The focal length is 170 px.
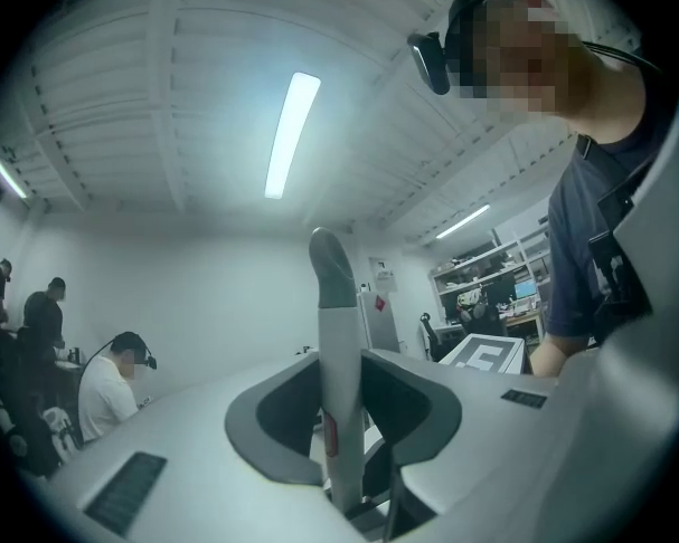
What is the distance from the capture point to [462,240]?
11.713 ft

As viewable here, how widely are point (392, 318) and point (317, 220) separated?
6.216ft

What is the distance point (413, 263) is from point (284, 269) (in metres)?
2.646

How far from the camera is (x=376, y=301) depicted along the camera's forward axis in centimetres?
192.8

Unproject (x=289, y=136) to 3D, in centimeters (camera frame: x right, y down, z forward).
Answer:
(-36.5, -97.5, 98.7)

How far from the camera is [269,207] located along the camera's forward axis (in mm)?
2191

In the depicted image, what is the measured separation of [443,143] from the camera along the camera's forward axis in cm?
153.8

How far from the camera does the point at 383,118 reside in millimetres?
1259

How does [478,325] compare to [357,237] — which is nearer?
[478,325]

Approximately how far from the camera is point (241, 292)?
1.783 m

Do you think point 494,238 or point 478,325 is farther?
point 494,238

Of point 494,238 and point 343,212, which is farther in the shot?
point 494,238

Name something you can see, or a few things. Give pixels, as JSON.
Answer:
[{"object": "grey-capped handle", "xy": [337, 318]}]

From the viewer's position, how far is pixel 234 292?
5.727ft

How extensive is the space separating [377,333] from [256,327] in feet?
4.391

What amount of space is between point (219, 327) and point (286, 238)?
4.687 ft

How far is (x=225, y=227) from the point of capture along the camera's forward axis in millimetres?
1915

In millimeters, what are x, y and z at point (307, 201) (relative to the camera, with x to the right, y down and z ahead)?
(-463, -996, 2261)
